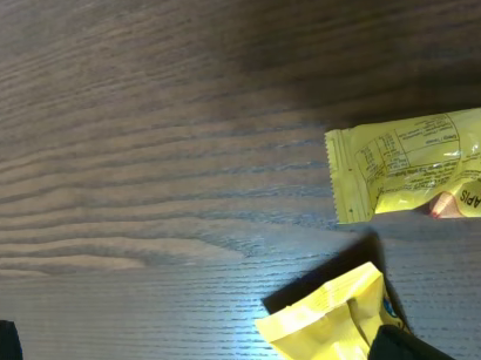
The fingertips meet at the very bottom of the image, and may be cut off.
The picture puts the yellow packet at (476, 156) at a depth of 14.0 centimetres.
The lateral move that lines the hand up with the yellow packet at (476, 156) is 10.6 centimetres right.
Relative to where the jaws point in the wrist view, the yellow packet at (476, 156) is 2.8 centimetres up.
